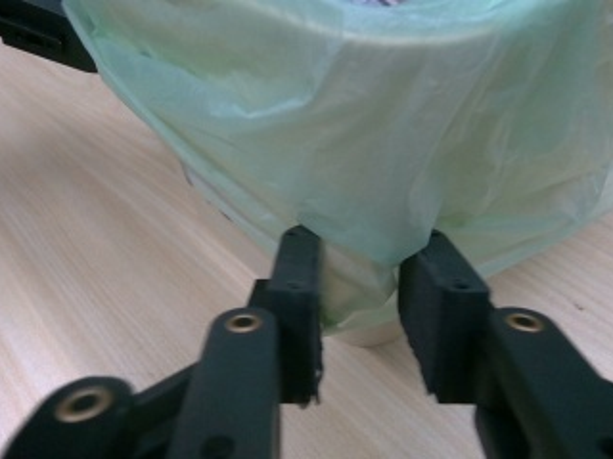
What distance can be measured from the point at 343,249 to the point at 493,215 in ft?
0.185

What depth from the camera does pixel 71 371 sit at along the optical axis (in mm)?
187

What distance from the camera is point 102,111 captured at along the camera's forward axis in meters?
0.304

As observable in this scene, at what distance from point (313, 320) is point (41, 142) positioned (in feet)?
0.944

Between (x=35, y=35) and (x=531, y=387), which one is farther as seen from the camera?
(x=35, y=35)

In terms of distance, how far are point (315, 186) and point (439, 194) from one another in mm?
28

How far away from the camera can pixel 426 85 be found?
7.3cm

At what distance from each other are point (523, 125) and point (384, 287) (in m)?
0.051

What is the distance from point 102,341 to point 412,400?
141mm

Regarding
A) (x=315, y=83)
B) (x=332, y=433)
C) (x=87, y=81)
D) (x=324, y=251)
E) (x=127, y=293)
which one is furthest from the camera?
(x=87, y=81)

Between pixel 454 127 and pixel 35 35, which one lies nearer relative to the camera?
pixel 454 127

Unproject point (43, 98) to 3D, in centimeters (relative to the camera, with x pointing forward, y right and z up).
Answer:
(32.1, -19.8, 9.9)

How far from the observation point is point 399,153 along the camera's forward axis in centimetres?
8.0

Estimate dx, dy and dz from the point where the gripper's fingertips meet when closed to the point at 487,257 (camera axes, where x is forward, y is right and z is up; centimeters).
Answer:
(4.5, 5.6, -0.4)

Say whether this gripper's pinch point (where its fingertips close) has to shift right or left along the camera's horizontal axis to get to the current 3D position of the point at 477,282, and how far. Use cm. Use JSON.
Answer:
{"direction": "right", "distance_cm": 1.9}

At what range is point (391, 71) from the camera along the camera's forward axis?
0.072 meters

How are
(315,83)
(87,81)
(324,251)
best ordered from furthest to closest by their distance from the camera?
(87,81), (324,251), (315,83)

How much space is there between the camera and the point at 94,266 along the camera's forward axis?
221 mm

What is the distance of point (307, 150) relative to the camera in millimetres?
87

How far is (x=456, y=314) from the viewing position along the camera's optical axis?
2.97 inches

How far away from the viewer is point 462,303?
7.5 centimetres

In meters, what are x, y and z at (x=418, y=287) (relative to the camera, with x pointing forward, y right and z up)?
(0.088, 0.024, -0.012)

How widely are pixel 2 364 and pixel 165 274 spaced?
78 mm

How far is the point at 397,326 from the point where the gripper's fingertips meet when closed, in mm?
77

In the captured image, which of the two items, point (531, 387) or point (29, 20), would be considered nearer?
point (531, 387)

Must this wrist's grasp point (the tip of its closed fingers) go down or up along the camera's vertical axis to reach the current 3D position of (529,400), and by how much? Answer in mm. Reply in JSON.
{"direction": "down", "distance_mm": 17}

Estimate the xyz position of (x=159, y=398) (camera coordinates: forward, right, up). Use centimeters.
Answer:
(6.5, -2.3, -2.6)
